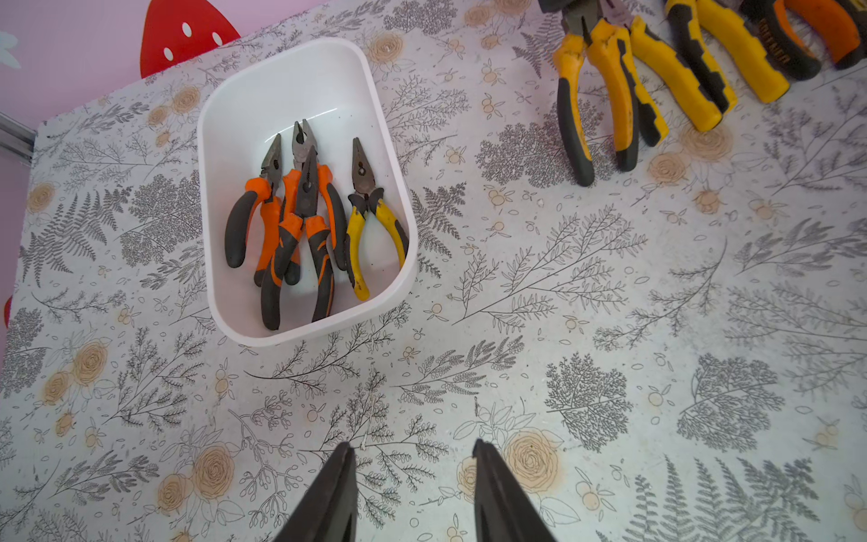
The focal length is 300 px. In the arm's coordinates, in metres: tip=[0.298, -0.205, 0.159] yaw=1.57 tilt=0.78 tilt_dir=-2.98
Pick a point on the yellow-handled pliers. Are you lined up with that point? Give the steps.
Yellow-handled pliers: pixel (365, 200)
Where the gripper would land, going straight down: (453, 410)
Error right in the picture ≈ -0.073 m
Error up in the picture ≈ 0.169 m
Picture right, in the arm's axes = (cos(yaw), sin(yaw)) = (cos(1.57), sin(1.57)) = (0.001, 1.000)
Picture up, in the arm's axes = (-sin(yaw), cos(yaw)) = (-1.000, 0.001)
Move = error right × picture right + error up × picture up = -0.073 × (0.001, 1.000) + 0.169 × (-1.000, 0.001) = (-0.169, -0.073) m
Target = tip + move = (0.298, -0.205) + (-0.169, -0.073) = (0.129, -0.278) m
Length of the move = √((-0.169)² + (-0.073)²) = 0.184 m
Lined up (within 0.02 m)? 0.184 ≥ 0.02, so no
